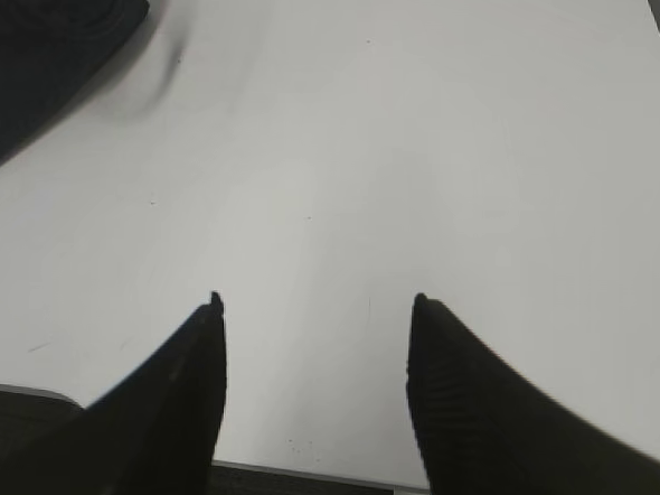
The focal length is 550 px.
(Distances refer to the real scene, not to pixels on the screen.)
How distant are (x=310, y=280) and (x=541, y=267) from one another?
164mm

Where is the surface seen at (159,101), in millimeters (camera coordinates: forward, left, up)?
(454, 142, 122)

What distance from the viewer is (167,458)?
0.258 ft

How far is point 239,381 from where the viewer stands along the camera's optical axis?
0.337 metres

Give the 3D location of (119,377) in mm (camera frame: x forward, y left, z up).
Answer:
(333, 126, -78)

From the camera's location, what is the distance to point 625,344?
365 mm

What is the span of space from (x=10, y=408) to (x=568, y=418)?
1.092 feet

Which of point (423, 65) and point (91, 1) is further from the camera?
point (423, 65)

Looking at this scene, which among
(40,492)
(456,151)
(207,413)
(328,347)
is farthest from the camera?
(456,151)

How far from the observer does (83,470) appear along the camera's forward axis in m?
0.064

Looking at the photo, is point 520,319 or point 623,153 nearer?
point 520,319

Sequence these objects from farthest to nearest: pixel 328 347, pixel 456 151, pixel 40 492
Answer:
pixel 456 151, pixel 328 347, pixel 40 492

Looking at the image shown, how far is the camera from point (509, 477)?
69mm

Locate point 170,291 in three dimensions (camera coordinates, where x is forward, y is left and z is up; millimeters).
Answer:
(364, 105, -29)

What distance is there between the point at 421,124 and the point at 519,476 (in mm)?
415

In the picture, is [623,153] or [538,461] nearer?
[538,461]

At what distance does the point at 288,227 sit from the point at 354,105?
0.136m

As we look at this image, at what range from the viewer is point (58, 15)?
343 mm

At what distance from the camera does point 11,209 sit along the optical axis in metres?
0.390

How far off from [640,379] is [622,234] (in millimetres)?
110

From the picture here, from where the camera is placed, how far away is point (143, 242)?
1.256 ft

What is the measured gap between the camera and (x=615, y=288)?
0.386 m
